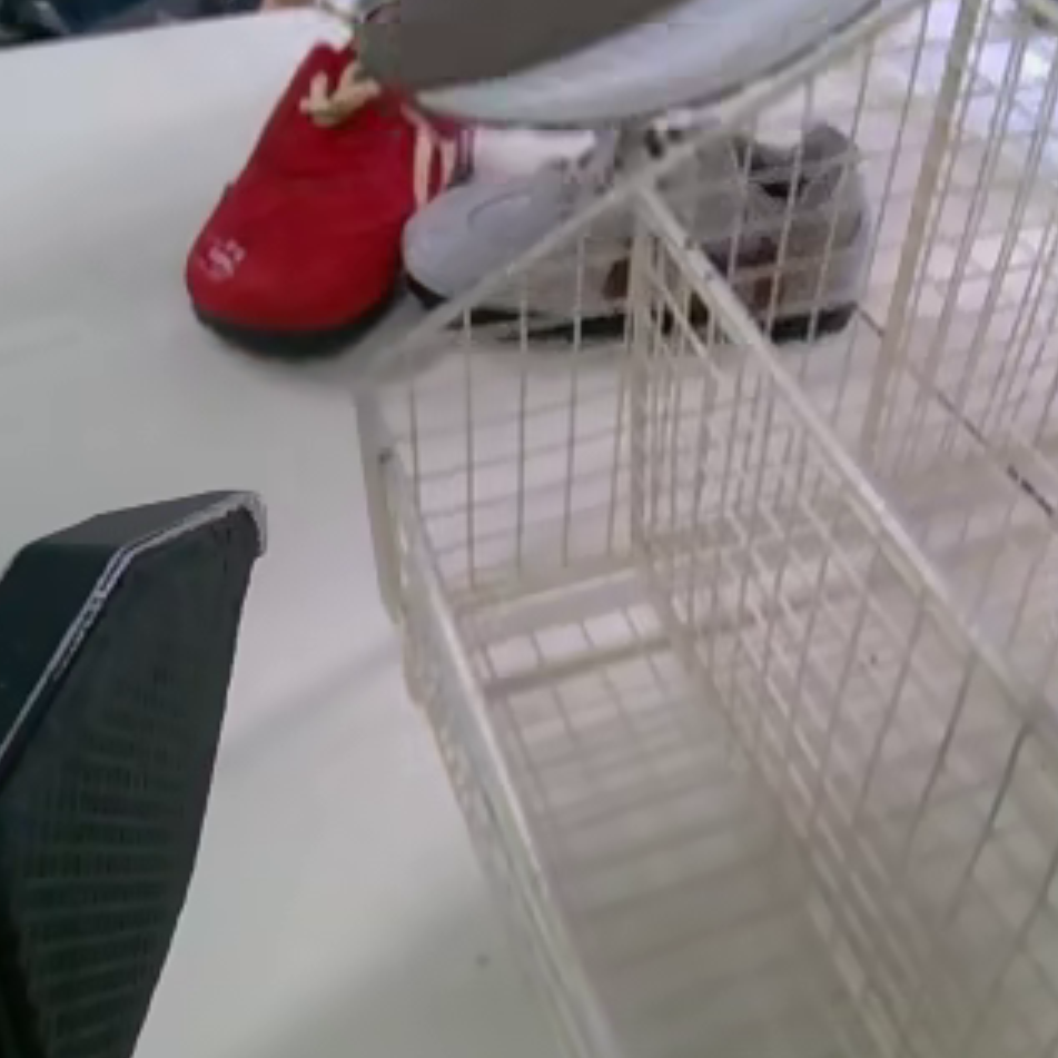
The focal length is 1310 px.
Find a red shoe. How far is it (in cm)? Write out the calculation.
Position in the image: (292, 272)
Edge pixels: (244, 167), (399, 259)
Apparent size = √((399 - 244)² + (259 - 167)²) = 180 px
True size ≈ 6.1 cm
Distance from the camera = focal length · true size / apparent size = 1310 · 6.1 / 180 = 44.4 cm
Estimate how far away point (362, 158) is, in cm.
46.2
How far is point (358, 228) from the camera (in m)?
0.45
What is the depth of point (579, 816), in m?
0.32
